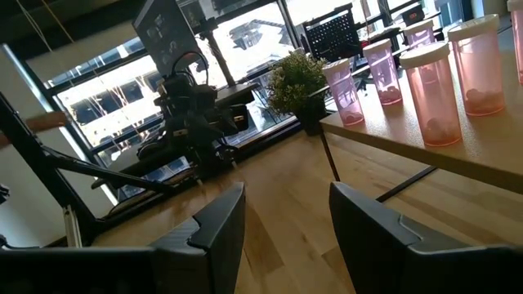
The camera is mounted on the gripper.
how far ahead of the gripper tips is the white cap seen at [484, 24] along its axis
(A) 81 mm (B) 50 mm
A
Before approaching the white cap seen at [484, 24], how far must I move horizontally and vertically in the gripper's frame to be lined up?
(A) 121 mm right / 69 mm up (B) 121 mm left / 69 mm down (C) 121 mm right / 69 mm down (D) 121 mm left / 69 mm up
A
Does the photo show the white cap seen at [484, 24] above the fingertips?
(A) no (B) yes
B
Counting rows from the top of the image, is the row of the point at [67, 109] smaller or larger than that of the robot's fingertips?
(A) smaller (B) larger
A
